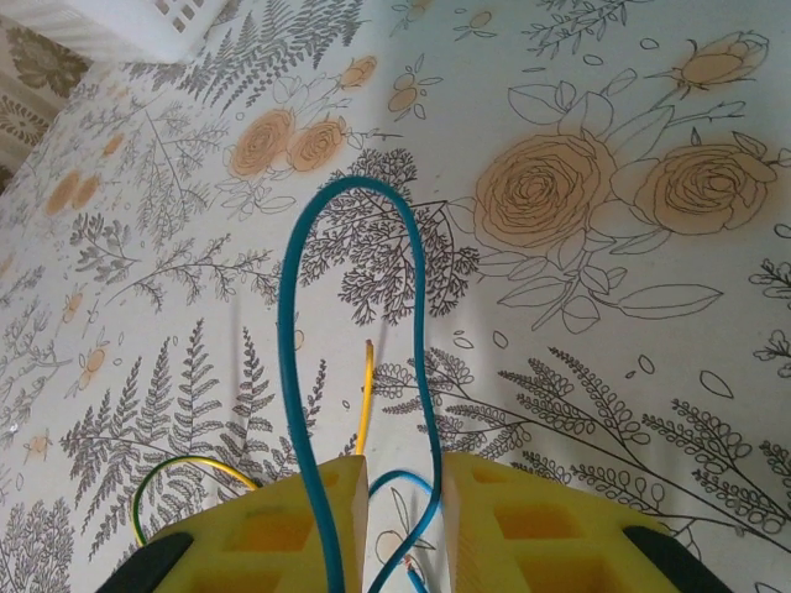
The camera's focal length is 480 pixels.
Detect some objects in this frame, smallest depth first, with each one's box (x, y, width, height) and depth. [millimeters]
- yellow green wire: [355, 340, 19, 115], 135 mm
- white plastic basket: [0, 0, 227, 63], 293 mm

